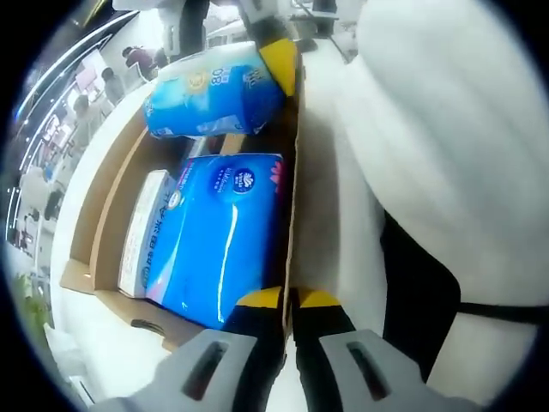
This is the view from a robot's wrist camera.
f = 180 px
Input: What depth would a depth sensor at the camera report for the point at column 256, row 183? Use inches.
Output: 4.8
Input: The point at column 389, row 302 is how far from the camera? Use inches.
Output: 4.9
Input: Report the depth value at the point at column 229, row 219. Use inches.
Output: 4.5
